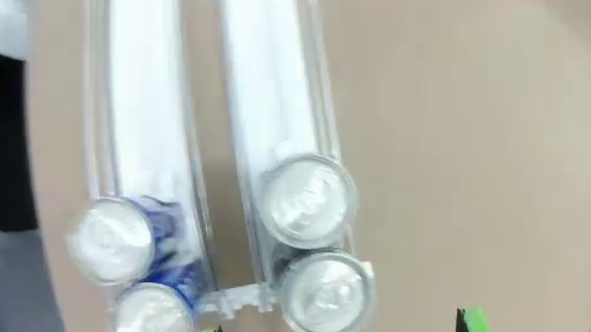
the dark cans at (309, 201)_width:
5.4 centimeters
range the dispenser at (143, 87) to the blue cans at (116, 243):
19.1 centimeters
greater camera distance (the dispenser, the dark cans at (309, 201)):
The dispenser
